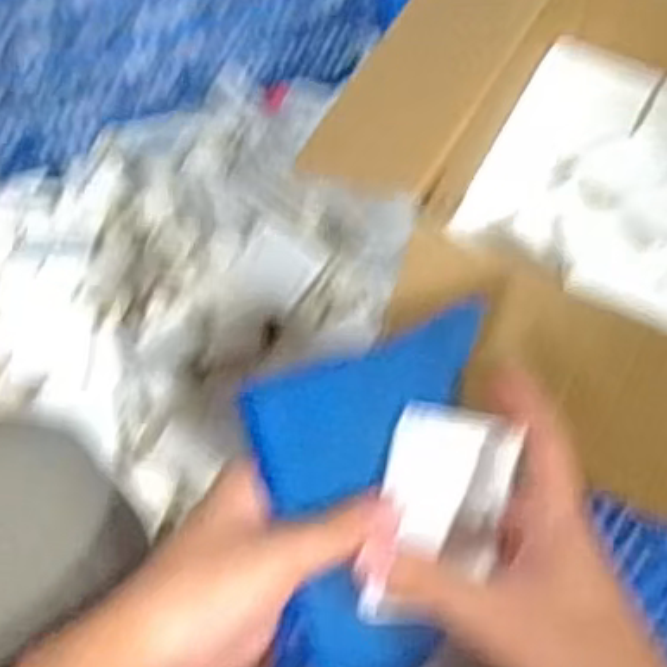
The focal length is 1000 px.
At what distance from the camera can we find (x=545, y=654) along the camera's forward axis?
41.9 centimetres

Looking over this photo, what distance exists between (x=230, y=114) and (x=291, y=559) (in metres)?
0.821

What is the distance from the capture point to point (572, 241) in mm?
673

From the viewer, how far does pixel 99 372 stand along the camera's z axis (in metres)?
1.065

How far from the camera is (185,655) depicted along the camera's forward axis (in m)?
0.424

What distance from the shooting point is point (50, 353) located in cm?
105.7

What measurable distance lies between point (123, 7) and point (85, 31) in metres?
0.050

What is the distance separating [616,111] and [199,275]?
0.531m

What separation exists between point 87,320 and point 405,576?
70.2 centimetres

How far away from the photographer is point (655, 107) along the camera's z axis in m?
0.752

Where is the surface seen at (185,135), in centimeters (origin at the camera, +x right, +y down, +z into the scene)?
(-17.9, -24.0, 118.4)

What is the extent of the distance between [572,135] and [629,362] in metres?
0.226

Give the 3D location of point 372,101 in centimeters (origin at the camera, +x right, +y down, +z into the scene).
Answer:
(2.9, -17.4, 73.8)

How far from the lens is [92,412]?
1057 mm

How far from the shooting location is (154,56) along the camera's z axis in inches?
43.49

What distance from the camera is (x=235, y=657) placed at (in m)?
0.447

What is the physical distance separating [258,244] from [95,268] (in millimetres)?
183

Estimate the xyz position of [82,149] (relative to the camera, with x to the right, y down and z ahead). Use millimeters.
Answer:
(-316, -230, 1218)
